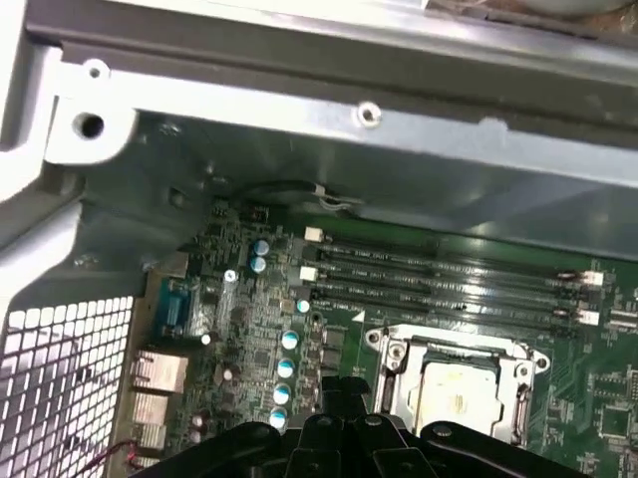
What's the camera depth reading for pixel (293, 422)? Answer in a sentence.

Relative to the camera, pixel (293, 422) sits at a depth of 0.117 m.

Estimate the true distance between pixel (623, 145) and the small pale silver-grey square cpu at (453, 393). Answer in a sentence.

Pixel (623, 145) and the small pale silver-grey square cpu at (453, 393) are 0.167 m apart.

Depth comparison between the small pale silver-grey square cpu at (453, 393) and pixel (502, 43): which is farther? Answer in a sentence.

For the small pale silver-grey square cpu at (453, 393) versus pixel (502, 43), the deeper object is pixel (502, 43).

